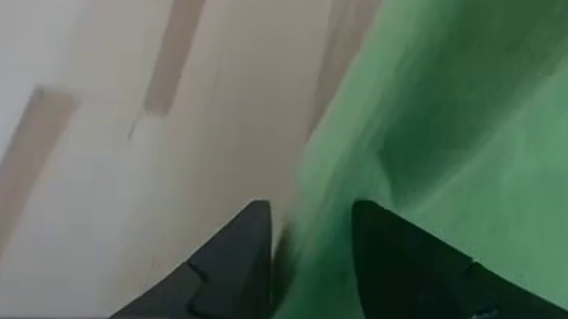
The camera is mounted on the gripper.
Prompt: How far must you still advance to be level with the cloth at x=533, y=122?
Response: Something like 5.4 cm.

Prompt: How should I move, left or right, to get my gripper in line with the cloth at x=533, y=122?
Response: That's right.

